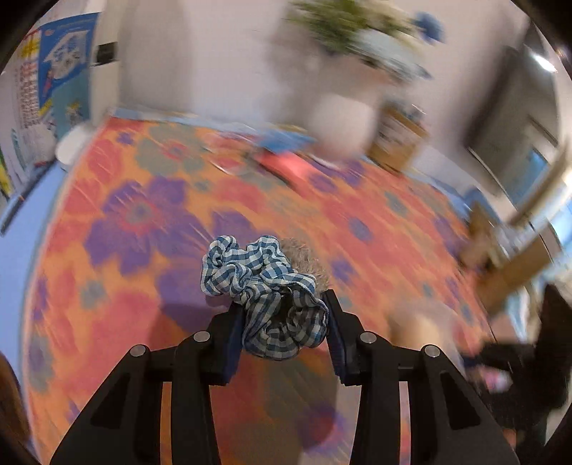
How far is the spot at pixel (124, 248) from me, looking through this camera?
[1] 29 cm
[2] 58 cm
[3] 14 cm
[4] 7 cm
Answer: 3
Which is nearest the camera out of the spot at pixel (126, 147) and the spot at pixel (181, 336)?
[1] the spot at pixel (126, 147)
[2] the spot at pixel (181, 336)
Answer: 2
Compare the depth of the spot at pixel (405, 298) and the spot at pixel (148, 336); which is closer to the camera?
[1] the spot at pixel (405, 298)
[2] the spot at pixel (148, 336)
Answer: 2
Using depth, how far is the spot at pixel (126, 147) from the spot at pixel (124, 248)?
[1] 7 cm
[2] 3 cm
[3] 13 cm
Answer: 3
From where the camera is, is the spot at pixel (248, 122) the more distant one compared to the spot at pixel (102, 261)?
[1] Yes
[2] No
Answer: 1
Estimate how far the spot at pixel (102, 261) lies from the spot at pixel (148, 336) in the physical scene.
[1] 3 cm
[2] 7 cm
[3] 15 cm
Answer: 2
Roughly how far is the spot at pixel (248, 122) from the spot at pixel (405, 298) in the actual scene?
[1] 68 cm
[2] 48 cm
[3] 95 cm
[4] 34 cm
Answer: 4
